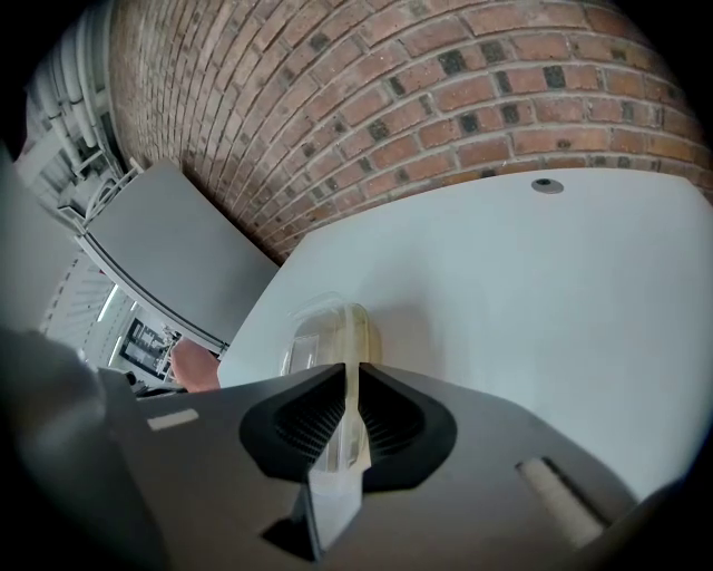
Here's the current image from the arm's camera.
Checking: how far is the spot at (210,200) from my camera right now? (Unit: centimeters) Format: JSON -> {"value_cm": 73.1}
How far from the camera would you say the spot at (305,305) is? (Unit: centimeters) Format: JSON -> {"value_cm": 34.8}
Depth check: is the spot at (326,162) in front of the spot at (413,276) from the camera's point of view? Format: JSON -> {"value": false}
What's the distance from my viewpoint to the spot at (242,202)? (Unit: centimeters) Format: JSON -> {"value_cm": 65.9}
